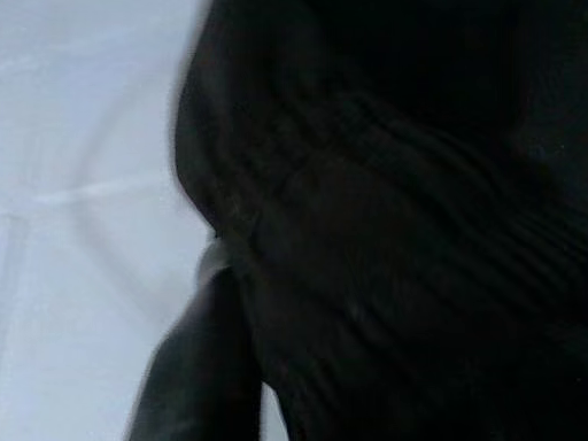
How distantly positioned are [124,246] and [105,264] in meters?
0.010

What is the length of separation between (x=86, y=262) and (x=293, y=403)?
0.495 ft

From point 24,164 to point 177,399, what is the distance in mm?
216

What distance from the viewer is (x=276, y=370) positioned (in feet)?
0.207

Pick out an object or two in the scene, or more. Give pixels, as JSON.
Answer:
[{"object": "cloth", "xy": [418, 240]}]

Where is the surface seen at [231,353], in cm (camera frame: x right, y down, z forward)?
(-0.8, 1.8, 6.2)

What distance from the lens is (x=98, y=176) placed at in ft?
0.688

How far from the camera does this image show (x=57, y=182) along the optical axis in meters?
0.215

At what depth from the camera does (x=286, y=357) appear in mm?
63

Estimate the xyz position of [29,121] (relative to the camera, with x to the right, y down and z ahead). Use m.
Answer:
(-0.146, -0.055, 0.253)

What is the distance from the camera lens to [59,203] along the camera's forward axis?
20.7 cm

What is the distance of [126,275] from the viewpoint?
0.578 ft

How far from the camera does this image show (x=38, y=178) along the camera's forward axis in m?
0.221

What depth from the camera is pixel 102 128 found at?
23.0 cm
